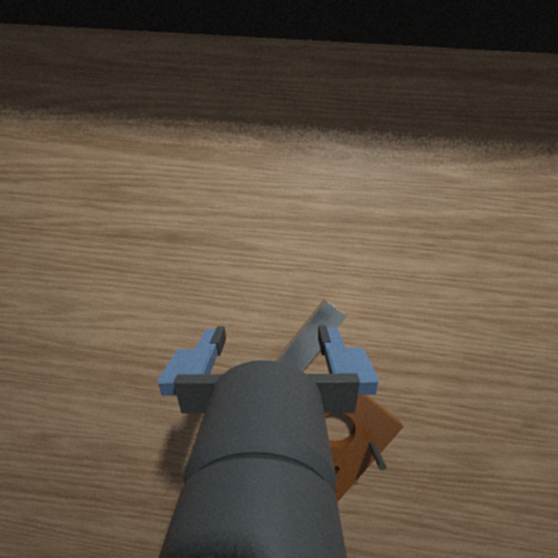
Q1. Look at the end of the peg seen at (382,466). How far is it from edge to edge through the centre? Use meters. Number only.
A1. 0.007

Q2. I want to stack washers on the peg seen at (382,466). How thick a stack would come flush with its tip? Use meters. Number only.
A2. 0.025

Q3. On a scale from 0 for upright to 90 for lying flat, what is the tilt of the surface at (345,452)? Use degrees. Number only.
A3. 90

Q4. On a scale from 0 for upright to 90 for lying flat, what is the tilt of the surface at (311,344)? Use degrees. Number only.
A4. 90

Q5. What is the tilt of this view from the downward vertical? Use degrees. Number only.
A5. 4

